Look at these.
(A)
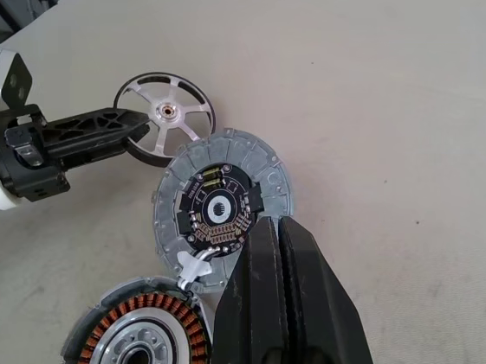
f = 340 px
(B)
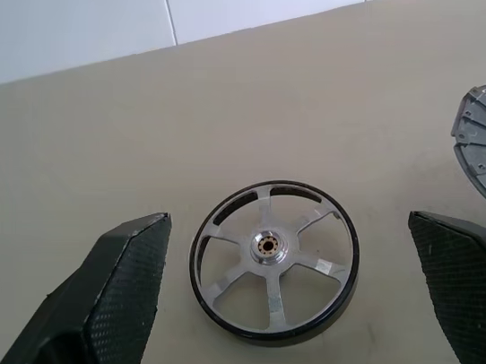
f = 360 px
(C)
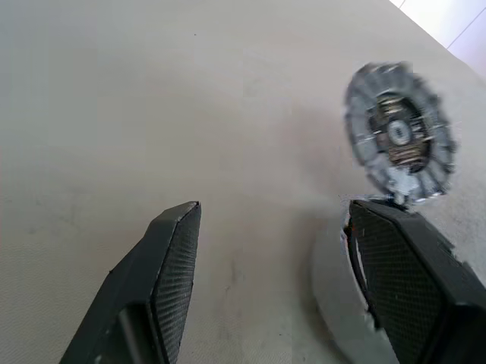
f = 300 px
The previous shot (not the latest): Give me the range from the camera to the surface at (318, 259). 15.6 cm
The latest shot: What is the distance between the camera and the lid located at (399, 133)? 17.3 cm
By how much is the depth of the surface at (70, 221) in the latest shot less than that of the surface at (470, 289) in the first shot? 5.8 cm
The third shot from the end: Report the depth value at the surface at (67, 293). 24.7 cm
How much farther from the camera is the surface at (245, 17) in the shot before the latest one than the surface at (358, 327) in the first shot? 52.6 cm
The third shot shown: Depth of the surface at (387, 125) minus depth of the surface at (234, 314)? 4.0 cm
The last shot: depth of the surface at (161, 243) 7.0 cm
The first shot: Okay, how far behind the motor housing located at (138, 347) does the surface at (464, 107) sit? 6.2 cm
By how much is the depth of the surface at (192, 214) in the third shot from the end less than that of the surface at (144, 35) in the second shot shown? 35.6 cm
